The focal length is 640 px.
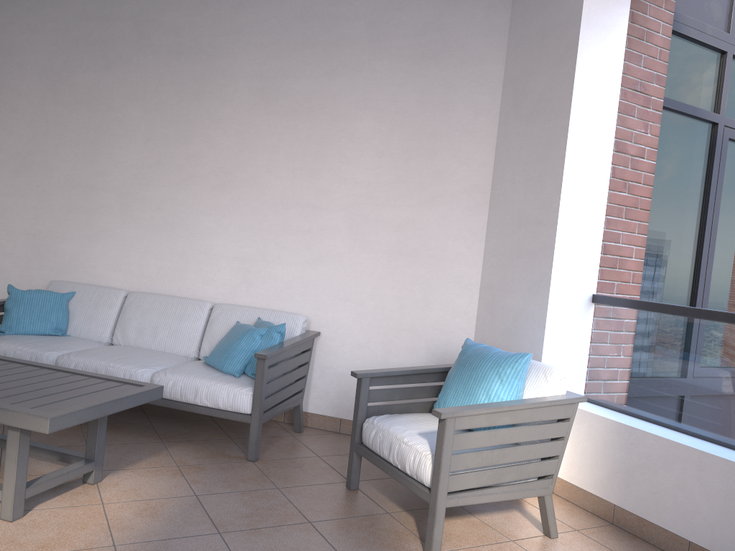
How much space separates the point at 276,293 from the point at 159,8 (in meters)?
2.23

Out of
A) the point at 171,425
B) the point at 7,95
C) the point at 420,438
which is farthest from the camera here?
the point at 7,95

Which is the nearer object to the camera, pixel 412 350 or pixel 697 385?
pixel 697 385

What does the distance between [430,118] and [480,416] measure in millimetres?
2097

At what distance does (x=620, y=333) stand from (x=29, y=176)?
4.36m

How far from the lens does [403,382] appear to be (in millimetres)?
3333

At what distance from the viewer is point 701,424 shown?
297cm

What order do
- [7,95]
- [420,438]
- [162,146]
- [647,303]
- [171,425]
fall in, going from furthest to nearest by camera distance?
[7,95], [162,146], [171,425], [647,303], [420,438]

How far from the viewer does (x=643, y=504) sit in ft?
9.78

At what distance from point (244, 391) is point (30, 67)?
3.25 m

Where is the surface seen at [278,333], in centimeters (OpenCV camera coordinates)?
(-52, 34, 374)

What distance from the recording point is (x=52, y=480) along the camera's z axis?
268 cm

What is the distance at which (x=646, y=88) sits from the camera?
3641 millimetres

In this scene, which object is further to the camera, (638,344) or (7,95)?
(7,95)

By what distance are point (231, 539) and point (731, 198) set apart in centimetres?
410

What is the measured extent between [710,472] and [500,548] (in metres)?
0.95

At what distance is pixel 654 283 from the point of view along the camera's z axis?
4.27 meters

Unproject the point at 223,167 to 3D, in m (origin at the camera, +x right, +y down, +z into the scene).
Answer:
(-1.00, -0.75, 4.42)

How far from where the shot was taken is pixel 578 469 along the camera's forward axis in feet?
10.9

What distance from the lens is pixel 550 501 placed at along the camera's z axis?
112 inches

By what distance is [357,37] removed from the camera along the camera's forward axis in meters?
4.14

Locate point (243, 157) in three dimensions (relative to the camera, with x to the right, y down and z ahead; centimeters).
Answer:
(-85, -81, 438)

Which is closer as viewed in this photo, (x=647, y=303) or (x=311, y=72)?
(x=647, y=303)
